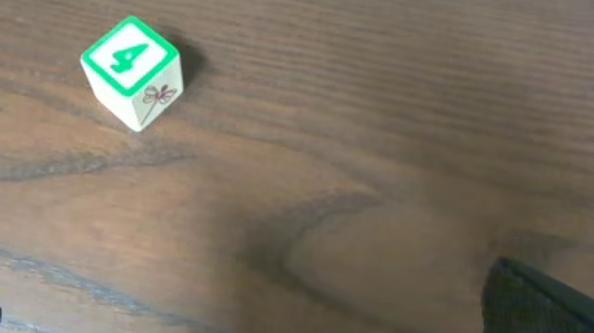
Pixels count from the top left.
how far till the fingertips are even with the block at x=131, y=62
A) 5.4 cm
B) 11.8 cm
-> B)
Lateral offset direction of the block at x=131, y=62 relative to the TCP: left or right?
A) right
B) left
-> B)
